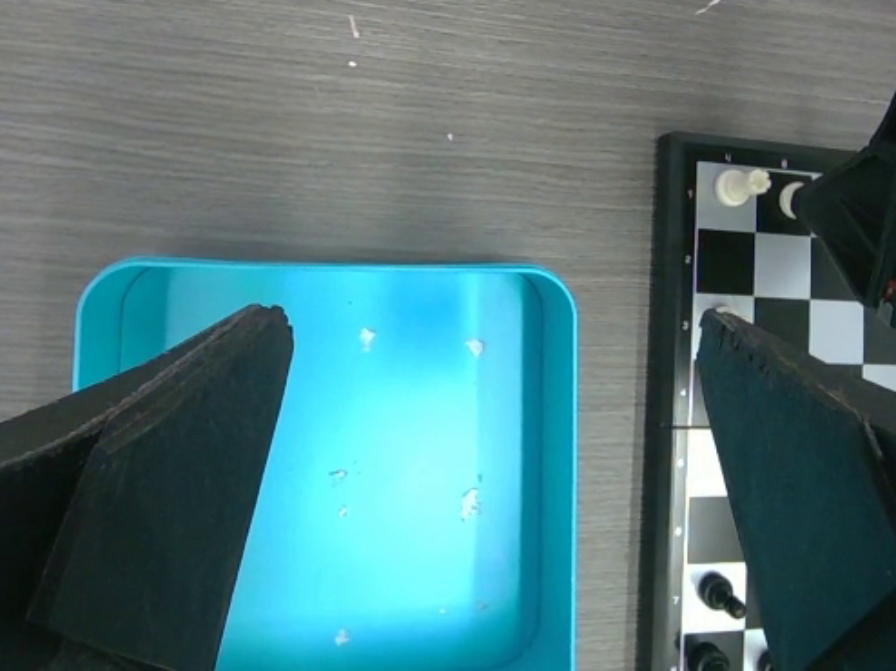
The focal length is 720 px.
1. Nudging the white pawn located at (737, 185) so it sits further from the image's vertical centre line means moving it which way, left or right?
right
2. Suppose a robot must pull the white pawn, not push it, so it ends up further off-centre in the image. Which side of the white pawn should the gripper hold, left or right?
right
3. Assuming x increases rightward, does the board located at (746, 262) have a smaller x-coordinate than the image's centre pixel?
no
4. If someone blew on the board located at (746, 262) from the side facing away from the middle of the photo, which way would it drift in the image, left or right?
left
